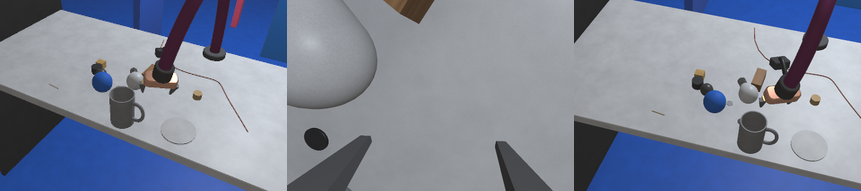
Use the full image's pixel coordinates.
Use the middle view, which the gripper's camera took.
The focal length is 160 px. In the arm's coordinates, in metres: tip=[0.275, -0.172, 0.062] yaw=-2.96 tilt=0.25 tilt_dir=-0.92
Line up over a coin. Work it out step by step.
Coin: pixel (316, 138)
Going straight down, the gripper lands at: (439, 128)
Gap right in the image: about -0.107 m
Gap up in the image: about -0.020 m
Image right, in the arm's axes = (cos(yaw), sin(yaw)) = (cos(-2.96), sin(-2.96)) = (-0.984, -0.181)
Image up, in the arm's axes = (-sin(yaw), cos(yaw)) = (0.181, -0.984)
Move = gap right * image right + gap up * image up = -0.107 * (-0.984, -0.181) + (-0.020) * (0.181, -0.984) = (0.102, 0.039) m
New position = tip + move = (0.275, -0.172) + (0.102, 0.039) = (0.377, -0.133) m
Length of the move = sqrt(0.102^2 + 0.039^2) = 0.109 m
Lined up before the move (within 0.02 m)? 0.109 >= 0.02, so no
